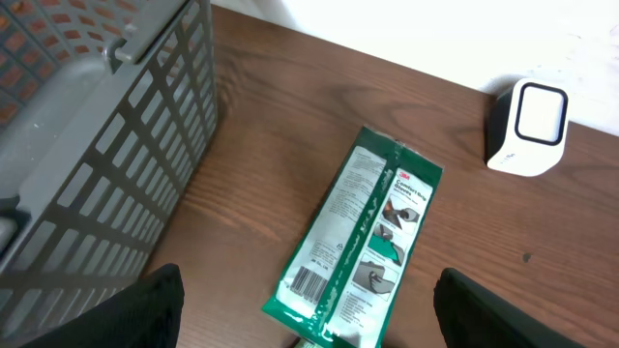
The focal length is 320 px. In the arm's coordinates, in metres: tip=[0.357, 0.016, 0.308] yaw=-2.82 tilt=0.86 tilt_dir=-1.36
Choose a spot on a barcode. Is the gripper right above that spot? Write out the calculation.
Barcode: at (308, 285)
Where the gripper would land: (274, 300)
Error right in the image ≈ 0.038 m
Error up in the image ≈ 0.016 m
Image right, in the arm's axes = (cos(yaw), sin(yaw)) = (cos(-2.82), sin(-2.82)) = (-0.949, -0.316)
Image up, in the arm's axes = (-sin(yaw), cos(yaw)) = (0.316, -0.949)
Move = error right × image right + error up × image up = 0.038 × (-0.949, -0.316) + 0.016 × (0.316, -0.949) = (-0.031, -0.027) m
Target = tip + move = (0.357, 0.016) + (-0.031, -0.027) = (0.326, -0.011) m
Distance to move = √((-0.031)² + (-0.027)²) = 0.041 m
Lined up (within 0.02 m)? 0.041 ≥ 0.02, so no
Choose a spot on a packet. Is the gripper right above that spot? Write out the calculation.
Packet: at (330, 301)
Where the gripper would land: (274, 300)
Error right in the image ≈ 0.064 m
Error up in the image ≈ 0.000 m
Image right, in the arm's axes = (cos(yaw), sin(yaw)) = (cos(-2.82), sin(-2.82)) = (-0.949, -0.316)
Image up, in the arm's axes = (-sin(yaw), cos(yaw)) = (0.316, -0.949)
Move = error right × image right + error up × image up = 0.064 × (-0.949, -0.316) + 0.000 × (0.316, -0.949) = (-0.061, -0.020) m
Target = tip + move = (0.357, 0.016) + (-0.061, -0.020) = (0.296, -0.004) m
Distance to move = √((-0.061)² + (-0.020)²) = 0.064 m
Lined up (within 0.02 m)? 0.064 ≥ 0.02, so no
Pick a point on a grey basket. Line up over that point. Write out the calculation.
Grey basket: at (102, 188)
Where the gripper would land: (274, 300)
Error right in the image ≈ -0.125 m
Error up in the image ≈ 0.065 m
Image right, in the arm's axes = (cos(yaw), sin(yaw)) = (cos(-2.82), sin(-2.82)) = (-0.949, -0.316)
Image up, in the arm's axes = (-sin(yaw), cos(yaw)) = (0.316, -0.949)
Move = error right × image right + error up × image up = -0.125 × (-0.949, -0.316) + 0.065 × (0.316, -0.949) = (0.139, -0.022) m
Target = tip + move = (0.357, 0.016) + (0.139, -0.022) = (0.496, -0.006) m
Distance to move = √(0.139² + (-0.022)²) = 0.141 m
Already lined up (within 0.02 m)? 0.141 ≥ 0.02, so no
